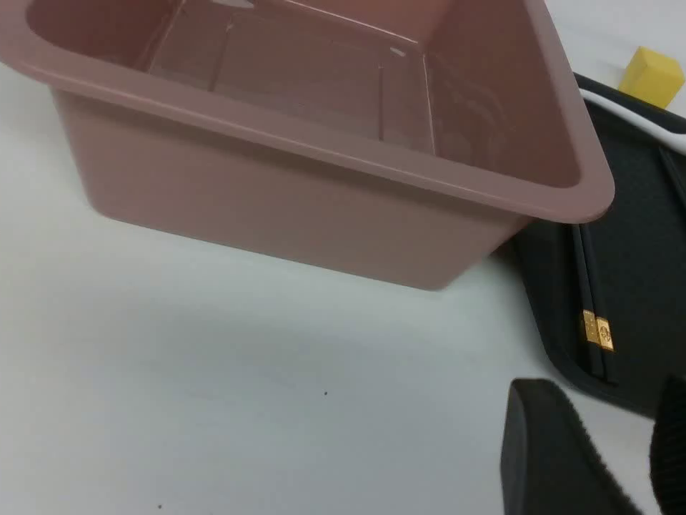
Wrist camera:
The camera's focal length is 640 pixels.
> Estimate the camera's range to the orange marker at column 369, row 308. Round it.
no orange marker in this image
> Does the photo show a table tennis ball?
no
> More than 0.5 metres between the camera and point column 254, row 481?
no
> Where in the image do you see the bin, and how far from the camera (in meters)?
column 299, row 201, 0.25 metres
